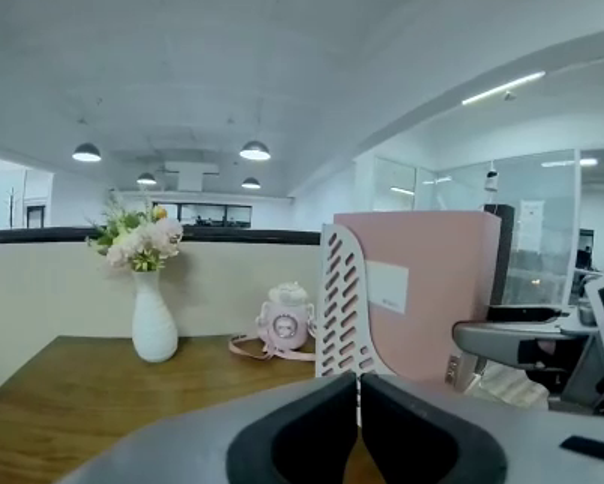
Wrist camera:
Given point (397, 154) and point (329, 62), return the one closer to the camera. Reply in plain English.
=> Closer: point (329, 62)
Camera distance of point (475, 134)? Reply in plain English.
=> Its depth is about 2.82m.
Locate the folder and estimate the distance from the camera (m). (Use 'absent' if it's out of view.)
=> (422, 290), 0.20m
